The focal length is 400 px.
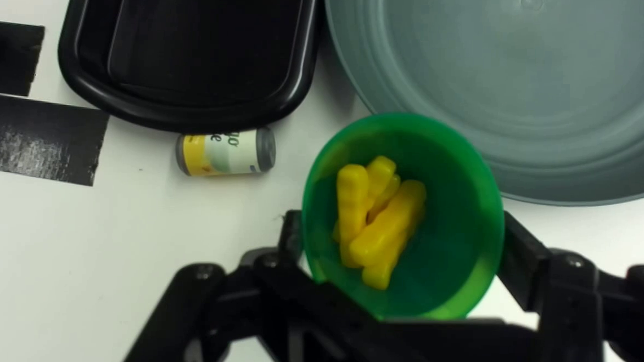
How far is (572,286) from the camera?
3.97 inches

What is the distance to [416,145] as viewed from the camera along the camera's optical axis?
167 millimetres

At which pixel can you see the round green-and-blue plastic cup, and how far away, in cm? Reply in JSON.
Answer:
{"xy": [458, 220], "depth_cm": 16.9}

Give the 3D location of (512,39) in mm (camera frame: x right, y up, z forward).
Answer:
(117, 87, 248)

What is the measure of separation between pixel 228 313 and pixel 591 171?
21.9 cm

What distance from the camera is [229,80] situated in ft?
0.825

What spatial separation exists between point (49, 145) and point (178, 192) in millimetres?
92

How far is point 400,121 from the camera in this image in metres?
0.161

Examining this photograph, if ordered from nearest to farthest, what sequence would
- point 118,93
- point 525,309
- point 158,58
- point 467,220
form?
point 525,309 → point 467,220 → point 118,93 → point 158,58

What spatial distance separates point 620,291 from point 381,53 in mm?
179

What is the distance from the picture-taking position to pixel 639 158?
0.748 ft

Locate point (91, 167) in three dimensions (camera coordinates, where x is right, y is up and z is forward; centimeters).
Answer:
(-14.6, 0.9, 25.4)

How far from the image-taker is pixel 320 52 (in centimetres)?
25.5

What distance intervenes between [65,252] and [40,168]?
2.24 inches

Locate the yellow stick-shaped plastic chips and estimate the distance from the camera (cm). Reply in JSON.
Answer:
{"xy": [386, 227], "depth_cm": 17.5}

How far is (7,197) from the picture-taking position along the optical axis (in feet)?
0.834

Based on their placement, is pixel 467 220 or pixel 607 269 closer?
pixel 467 220

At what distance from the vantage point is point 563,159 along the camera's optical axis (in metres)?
0.237

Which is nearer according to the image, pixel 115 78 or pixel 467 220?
pixel 467 220
